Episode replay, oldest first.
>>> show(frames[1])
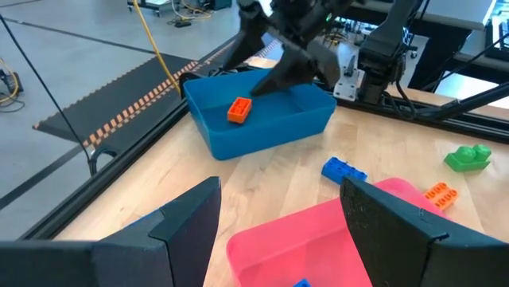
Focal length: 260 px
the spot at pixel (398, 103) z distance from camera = 60.2 centimeters
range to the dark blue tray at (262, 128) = 42.8 centimeters
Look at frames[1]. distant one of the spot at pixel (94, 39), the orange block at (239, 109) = the spot at pixel (94, 39)
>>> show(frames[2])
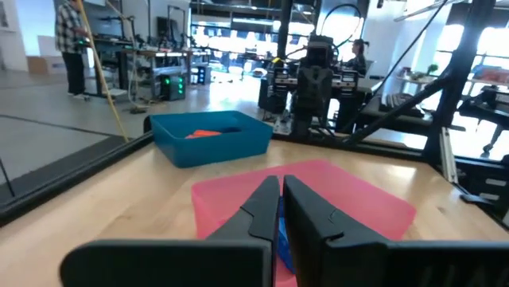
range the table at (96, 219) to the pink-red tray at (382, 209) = 40.6 centimeters
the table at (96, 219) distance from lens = 34.9 centimeters
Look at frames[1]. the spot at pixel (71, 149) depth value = 164.3 centimeters
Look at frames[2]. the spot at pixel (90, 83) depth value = 437.2 centimeters
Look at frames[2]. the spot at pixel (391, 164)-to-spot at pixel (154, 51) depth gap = 365.8 centimeters
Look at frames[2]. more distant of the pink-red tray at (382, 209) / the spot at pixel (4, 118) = the spot at pixel (4, 118)
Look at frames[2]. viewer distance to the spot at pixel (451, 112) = 65.6 centimeters
